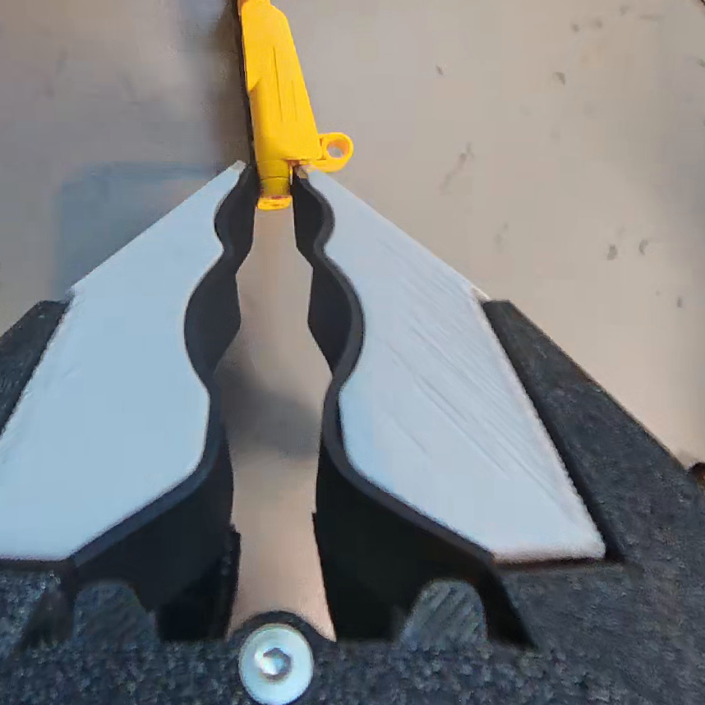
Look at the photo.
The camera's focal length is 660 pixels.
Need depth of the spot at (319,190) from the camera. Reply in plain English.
The spot at (319,190) lies at roughly 11.9 centimetres from the camera.

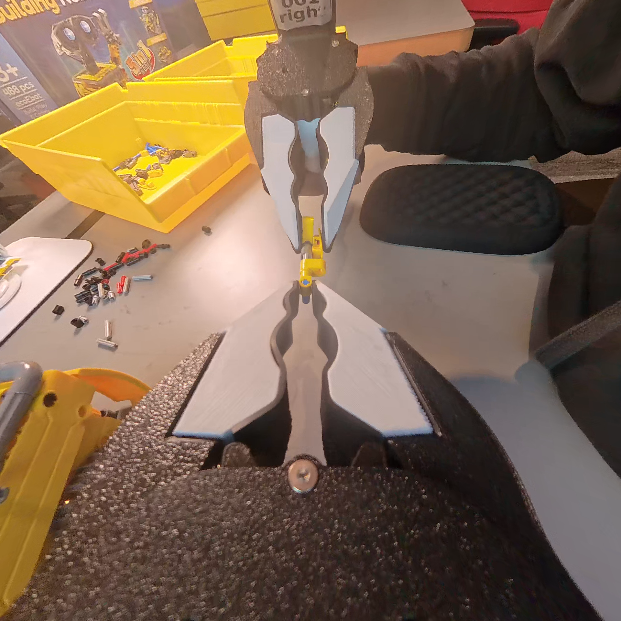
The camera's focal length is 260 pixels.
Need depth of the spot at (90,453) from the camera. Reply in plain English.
The spot at (90,453) lies at roughly 12.3 centimetres from the camera.

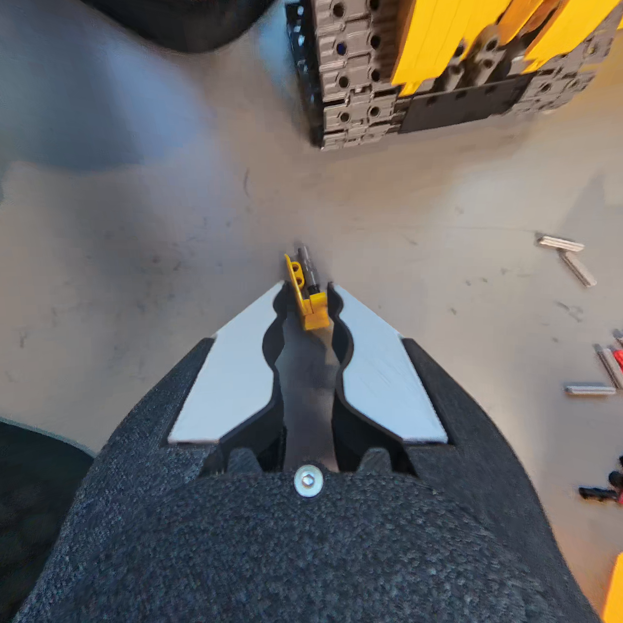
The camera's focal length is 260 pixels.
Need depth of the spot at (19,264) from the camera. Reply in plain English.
The spot at (19,264) lies at roughly 15.7 centimetres from the camera.

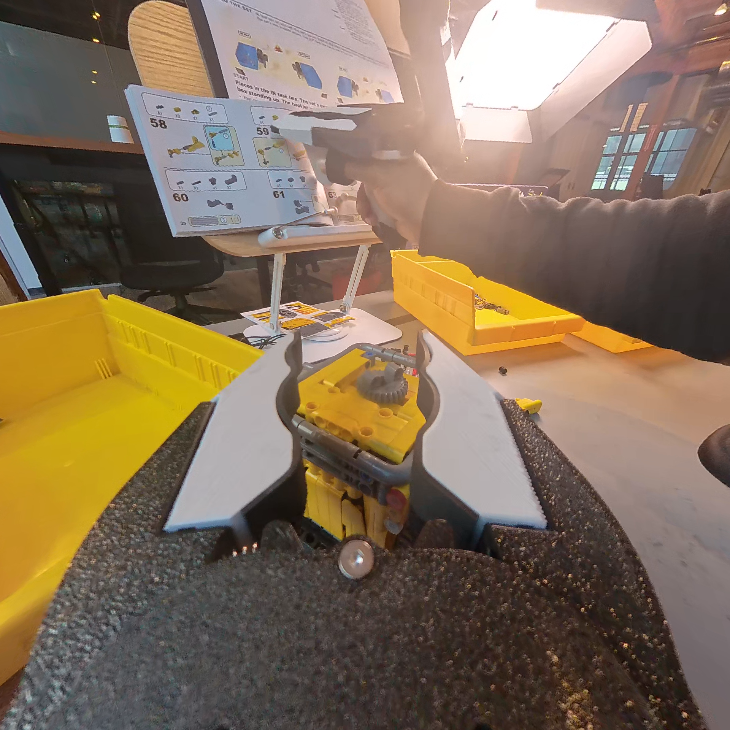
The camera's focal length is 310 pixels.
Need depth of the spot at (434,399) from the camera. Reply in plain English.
The spot at (434,399) lies at roughly 9.7 centimetres from the camera.

